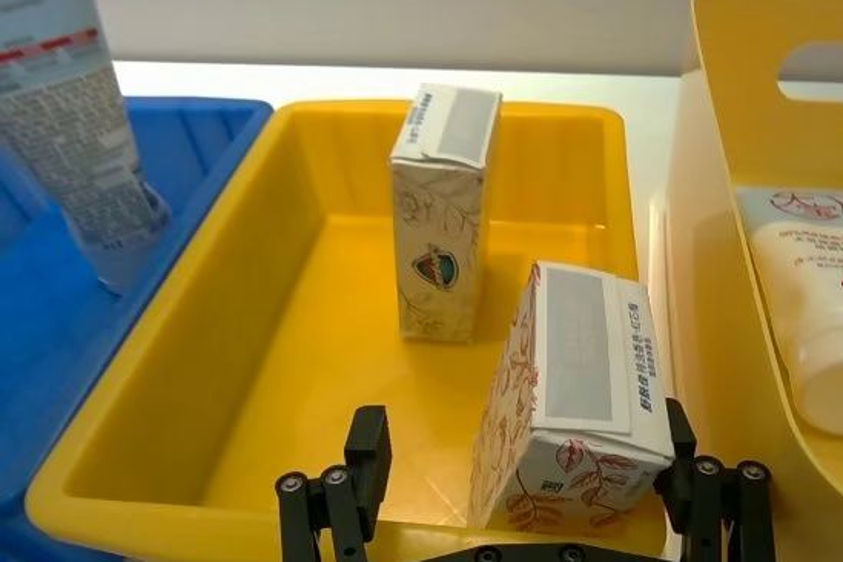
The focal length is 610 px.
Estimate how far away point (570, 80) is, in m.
0.450
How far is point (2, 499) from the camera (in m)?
0.163
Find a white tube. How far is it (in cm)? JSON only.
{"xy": [829, 300], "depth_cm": 24.4}
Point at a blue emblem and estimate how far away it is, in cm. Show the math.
Pixel: (438, 267)
Endpoints: (425, 254), (453, 282)
Size in the image = √((453 - 425)² + (282 - 254)²) = 40 px
True size ≈ 1.7 cm
Distance from the camera = focal length × true size / size in the image = 610 × 1.7 / 40 = 25.9 cm
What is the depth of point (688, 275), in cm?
23.2
